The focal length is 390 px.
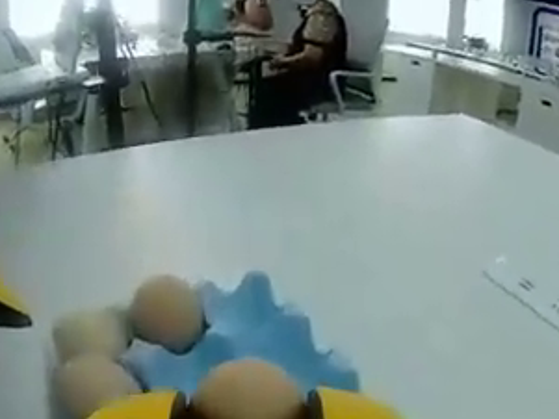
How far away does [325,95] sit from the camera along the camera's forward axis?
2.079 metres

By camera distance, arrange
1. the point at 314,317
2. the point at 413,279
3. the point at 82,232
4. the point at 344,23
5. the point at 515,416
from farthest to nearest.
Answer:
the point at 344,23 > the point at 82,232 > the point at 413,279 > the point at 314,317 > the point at 515,416

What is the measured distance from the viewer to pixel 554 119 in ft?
6.585

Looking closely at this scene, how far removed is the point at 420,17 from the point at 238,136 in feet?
18.231

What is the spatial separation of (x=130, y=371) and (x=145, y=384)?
0.034 ft

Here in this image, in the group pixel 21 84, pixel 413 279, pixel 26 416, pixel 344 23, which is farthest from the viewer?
pixel 344 23

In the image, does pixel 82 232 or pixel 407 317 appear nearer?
pixel 407 317

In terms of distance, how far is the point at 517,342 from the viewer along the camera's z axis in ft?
0.827

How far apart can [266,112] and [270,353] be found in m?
1.987

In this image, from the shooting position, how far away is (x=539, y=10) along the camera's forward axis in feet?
17.476

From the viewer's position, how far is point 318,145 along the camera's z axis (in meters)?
0.618

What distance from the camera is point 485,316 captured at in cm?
28.1

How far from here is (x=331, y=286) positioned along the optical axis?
30.8 centimetres

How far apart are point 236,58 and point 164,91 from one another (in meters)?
0.437

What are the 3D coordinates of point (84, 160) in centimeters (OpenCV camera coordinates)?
(-28.7, -7.3, 52.4)

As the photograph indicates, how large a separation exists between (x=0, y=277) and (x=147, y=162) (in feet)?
0.928

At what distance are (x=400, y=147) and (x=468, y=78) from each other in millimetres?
2997

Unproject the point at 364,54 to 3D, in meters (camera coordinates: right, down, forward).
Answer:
(0.503, -0.887, 2.093)

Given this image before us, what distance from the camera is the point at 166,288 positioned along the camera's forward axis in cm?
21.2

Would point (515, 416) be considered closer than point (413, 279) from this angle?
Yes

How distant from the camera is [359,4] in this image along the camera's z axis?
12.737 ft

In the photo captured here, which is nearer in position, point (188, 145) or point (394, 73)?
point (188, 145)

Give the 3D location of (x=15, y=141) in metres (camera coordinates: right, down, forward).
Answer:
(-2.105, -0.553, 2.596)
